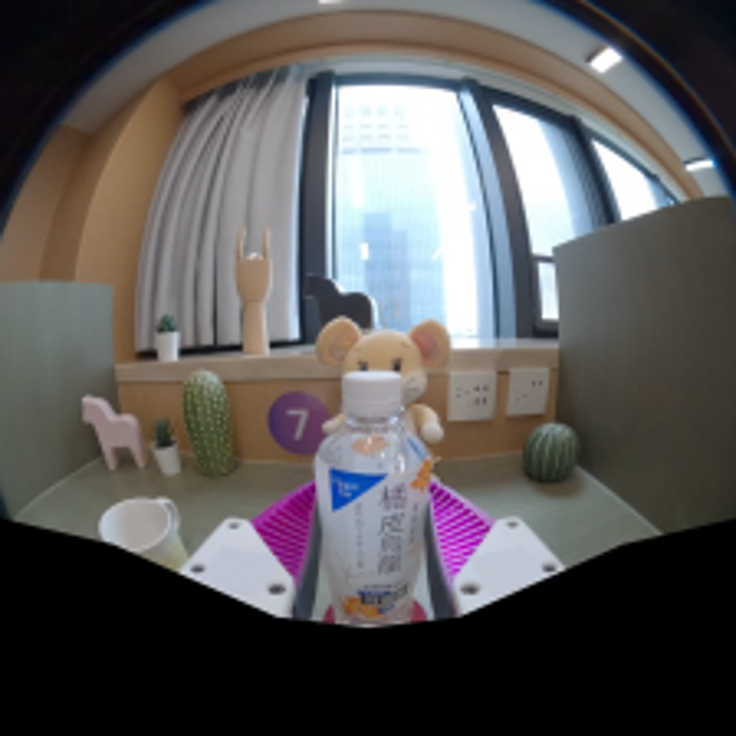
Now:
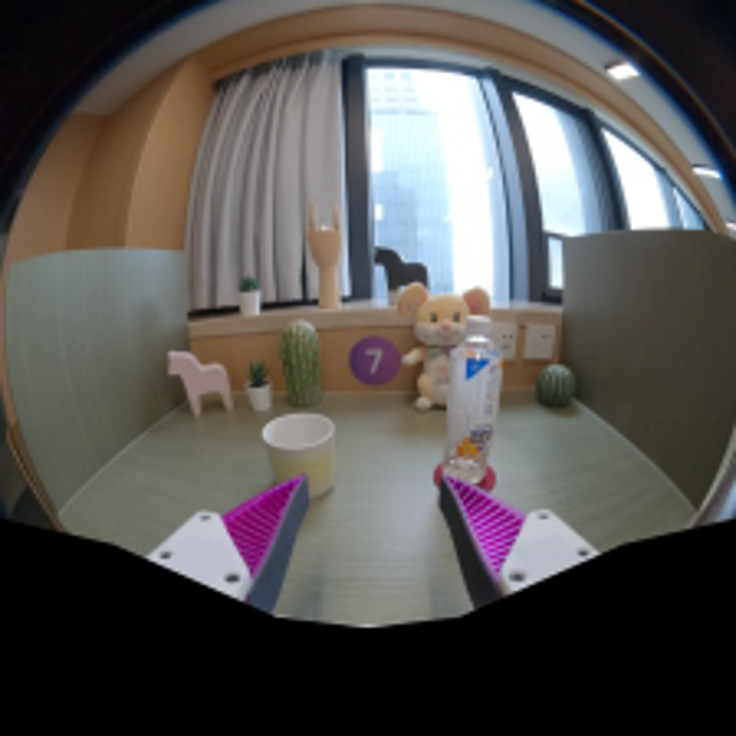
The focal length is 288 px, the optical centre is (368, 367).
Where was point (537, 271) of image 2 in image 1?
[525, 300]
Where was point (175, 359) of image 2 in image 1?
[89, 406]
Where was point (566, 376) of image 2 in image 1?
[566, 437]
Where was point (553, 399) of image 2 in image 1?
[547, 472]
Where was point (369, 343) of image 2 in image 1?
[291, 400]
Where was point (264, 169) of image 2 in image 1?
[211, 195]
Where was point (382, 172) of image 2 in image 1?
[347, 198]
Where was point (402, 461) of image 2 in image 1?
hidden
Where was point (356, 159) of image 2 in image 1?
[315, 183]
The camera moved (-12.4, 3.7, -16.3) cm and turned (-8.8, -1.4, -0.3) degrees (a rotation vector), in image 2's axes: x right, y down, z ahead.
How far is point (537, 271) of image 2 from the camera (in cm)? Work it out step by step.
Same point in image 1: (525, 300)
Lens distortion: too large to triangulate
Estimated depth ≈ 107.3 cm
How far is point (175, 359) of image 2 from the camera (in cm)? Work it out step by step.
Same point in image 1: (89, 406)
Lens distortion: too large to triangulate
Estimated depth ≈ 52.2 cm
